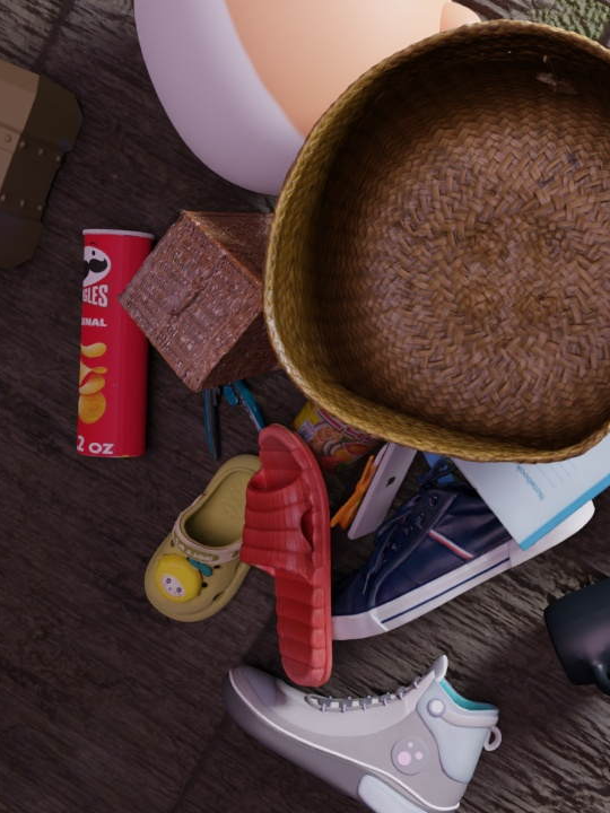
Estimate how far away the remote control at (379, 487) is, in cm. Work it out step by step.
Opposite edges: (398, 445), (354, 539)
Real size across the view ≈ 9.8 cm
Size in pixels = √((398 - 354)² + (539 - 445)²) = 104 px
Focal length ≈ 1040 px
Depth = focal length · real size / size in pixels = 1040 · 9.8 / 104 = 98.0 cm
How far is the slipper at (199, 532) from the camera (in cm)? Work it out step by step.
Opposite edges: (259, 457), (160, 612)
Real size across the view ≈ 18.1 cm
Size in pixels = √((259 - 160)² + (612 - 457)²) = 184 px
Depth = focal length · real size / size in pixels = 1040 · 18.1 / 184 = 102.3 cm
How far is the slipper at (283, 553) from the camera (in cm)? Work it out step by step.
Opposite edges: (285, 426), (290, 681)
Real size across the view ≈ 23.6 cm
Size in pixels = √((290 - 285)² + (681 - 426)²) = 255 px
Depth = focal length · real size / size in pixels = 1040 · 23.6 / 255 = 96.3 cm
